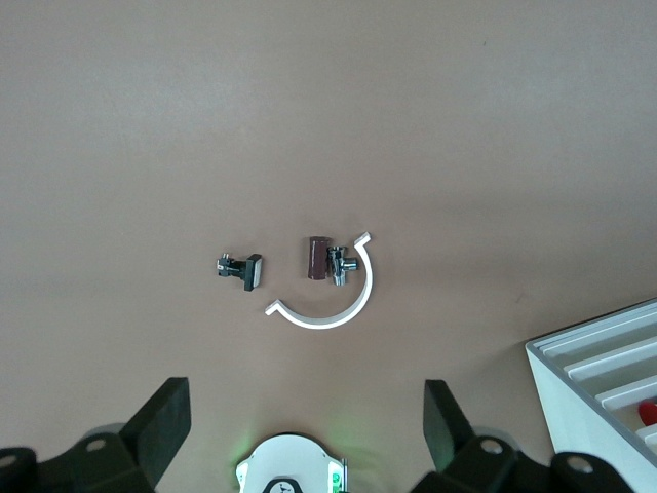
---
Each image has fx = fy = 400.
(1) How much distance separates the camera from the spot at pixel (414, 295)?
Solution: around 0.631 metres
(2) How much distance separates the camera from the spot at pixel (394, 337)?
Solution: around 0.650 metres
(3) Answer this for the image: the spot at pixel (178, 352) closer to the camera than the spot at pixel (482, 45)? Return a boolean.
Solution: false
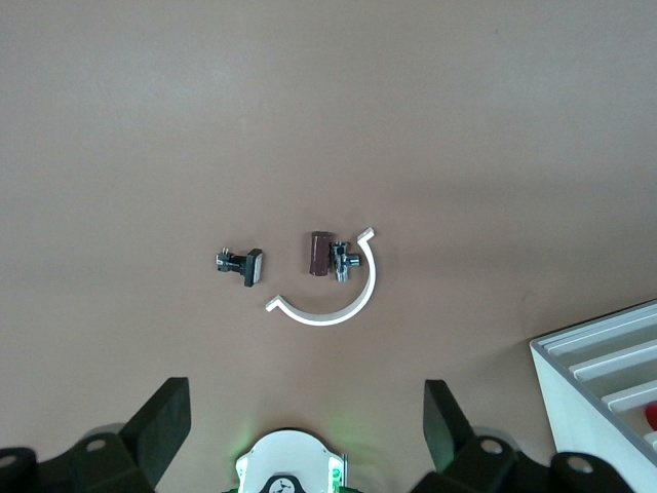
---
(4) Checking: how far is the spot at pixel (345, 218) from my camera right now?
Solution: around 0.582 metres
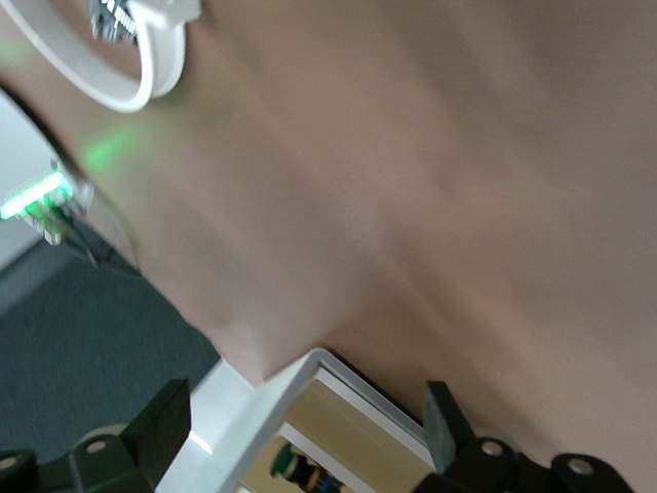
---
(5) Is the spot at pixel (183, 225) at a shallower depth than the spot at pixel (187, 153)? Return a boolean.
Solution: false
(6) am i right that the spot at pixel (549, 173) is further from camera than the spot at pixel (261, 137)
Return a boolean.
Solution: false
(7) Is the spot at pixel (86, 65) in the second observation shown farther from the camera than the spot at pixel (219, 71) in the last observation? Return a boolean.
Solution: true
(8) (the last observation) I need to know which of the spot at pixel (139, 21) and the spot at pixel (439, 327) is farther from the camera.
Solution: the spot at pixel (439, 327)
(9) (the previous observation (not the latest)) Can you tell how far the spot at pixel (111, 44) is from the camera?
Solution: around 0.510 metres
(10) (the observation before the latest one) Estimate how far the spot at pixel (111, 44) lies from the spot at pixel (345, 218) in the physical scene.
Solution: around 0.383 metres
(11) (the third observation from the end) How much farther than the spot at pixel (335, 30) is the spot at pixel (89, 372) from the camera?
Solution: around 0.129 metres
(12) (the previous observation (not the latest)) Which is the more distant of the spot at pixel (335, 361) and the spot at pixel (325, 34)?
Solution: the spot at pixel (335, 361)
